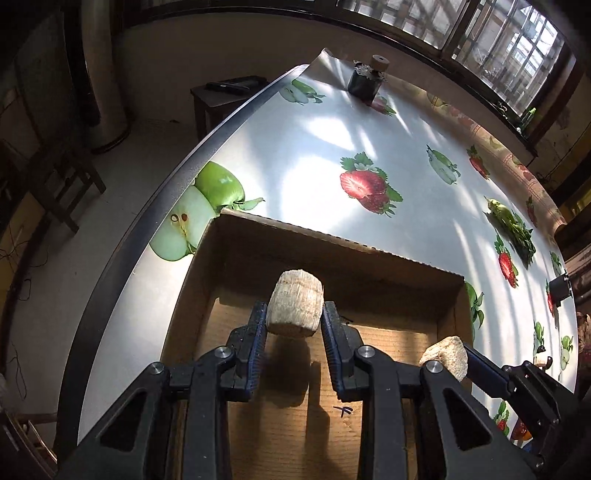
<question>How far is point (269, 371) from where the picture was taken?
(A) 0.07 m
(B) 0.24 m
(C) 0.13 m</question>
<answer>C</answer>
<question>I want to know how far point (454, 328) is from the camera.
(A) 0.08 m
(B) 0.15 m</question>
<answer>B</answer>
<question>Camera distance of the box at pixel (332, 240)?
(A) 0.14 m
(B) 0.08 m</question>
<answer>A</answer>
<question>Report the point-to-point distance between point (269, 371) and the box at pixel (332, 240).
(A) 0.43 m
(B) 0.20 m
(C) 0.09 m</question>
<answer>C</answer>
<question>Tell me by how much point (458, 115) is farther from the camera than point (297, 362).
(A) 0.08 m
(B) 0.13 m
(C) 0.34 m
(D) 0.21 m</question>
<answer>D</answer>
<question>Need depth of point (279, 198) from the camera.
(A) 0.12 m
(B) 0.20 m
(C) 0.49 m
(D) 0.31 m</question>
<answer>B</answer>
